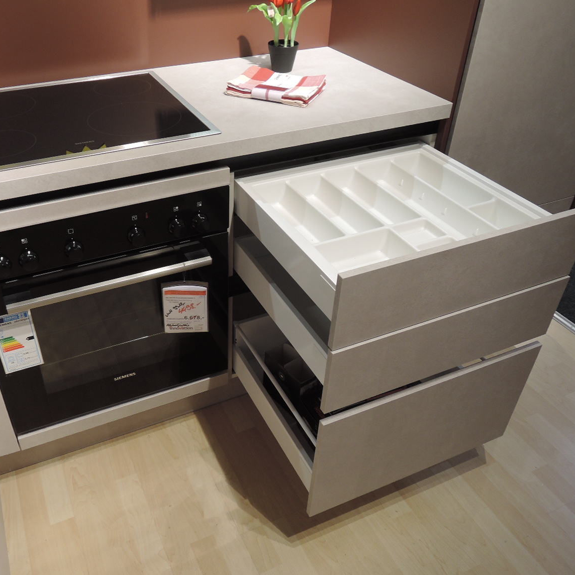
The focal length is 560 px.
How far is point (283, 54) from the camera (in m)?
1.601
